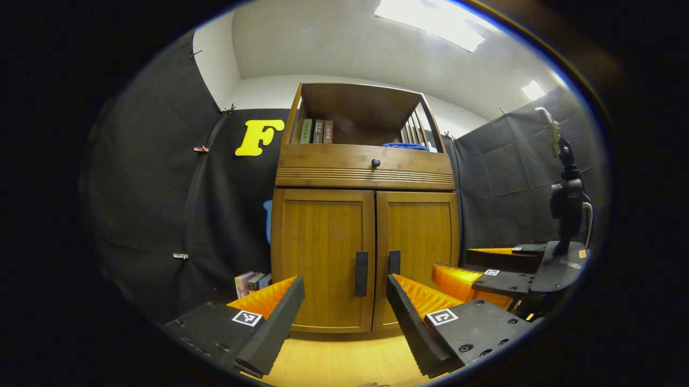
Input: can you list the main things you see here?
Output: wooden cabinet, books, yellow letter, black curtains, robot grippers, ceiling light
Input: how far apart pixel (470, 147) and pixel (304, 319)
Give it in inches.
Output: 65.1 inches.
Input: How far does the camera sit from the wooden shoe cabinet near (366, 172) in inches?
Output: 19.0 inches.
Input: Pixel (468, 184) vs pixel (304, 319): is the first one nearer the camera? (yes/no)
Output: No.
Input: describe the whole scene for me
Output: a wooden cabinet with two closed doors, a drawer and an open top shelf stands in a space lined with black cloth. a yellow letter f hangs to its left, and some books sit on the shelf and down by the floor. black and orange gripper fingers reach in from the bottom, with another robot arm off to the right.
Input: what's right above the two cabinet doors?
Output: there's a wooden drawer with a dark round knob just above the doors.
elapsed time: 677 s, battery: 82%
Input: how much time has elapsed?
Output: 677 s
